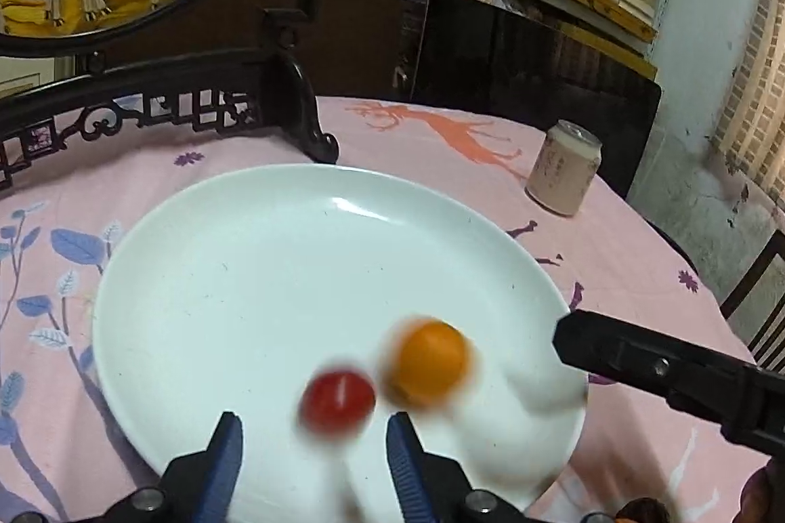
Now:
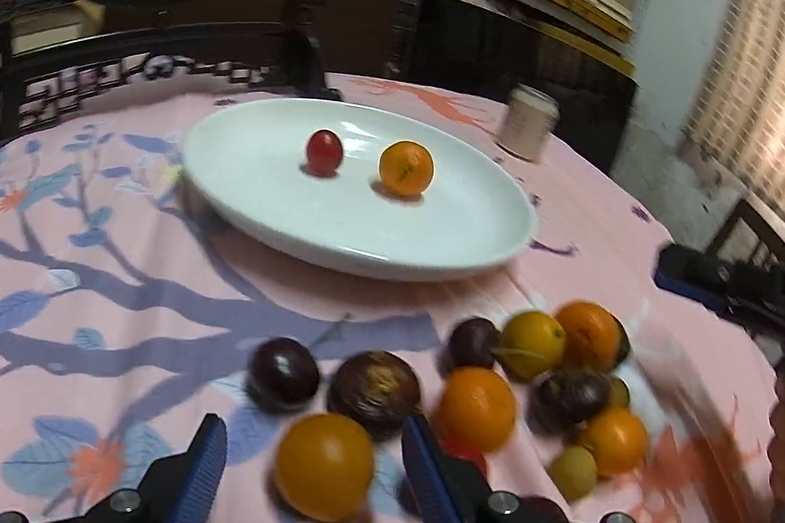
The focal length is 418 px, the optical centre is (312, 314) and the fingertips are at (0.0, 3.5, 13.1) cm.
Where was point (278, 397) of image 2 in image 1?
out of view
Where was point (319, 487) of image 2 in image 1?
out of view
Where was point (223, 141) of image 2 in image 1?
[167, 250]
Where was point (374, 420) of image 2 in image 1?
out of view
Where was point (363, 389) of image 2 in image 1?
out of view
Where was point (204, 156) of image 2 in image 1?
[137, 281]
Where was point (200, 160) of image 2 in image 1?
[131, 290]
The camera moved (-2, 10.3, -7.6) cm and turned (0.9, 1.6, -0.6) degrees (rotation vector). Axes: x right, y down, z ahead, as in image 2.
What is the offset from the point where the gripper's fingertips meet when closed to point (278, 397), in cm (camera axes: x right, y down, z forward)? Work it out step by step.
Match in image 1: out of view, so can't triangulate
Depth ≈ 15.7 cm
Right of the camera = (x - centre x) * depth / focal length = (278 - 312) * 15.7 / 418 = -1.3 cm
Down from the camera = (y - centre y) * depth / focal length = (397 - 314) * 15.7 / 418 = 3.1 cm
From the fingertips = (right, down, depth) - fingertips = (-1.3, 3.1, 15.7) - (0.0, 3.5, 13.1) = (-1.3, -0.4, 2.6) cm
Between the fingers? no
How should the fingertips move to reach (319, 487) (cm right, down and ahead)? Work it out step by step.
Match in image 1: out of view, so can't triangulate
Depth ≈ 12.4 cm
Right of the camera ≈ 0.2 cm
Down from the camera ≈ 5.5 cm
From the fingertips = (right, down, depth) - fingertips = (0.2, 5.5, 12.4) - (0.0, 3.5, 13.1) = (0.2, 2.0, -0.7) cm
Between the fingers? maybe
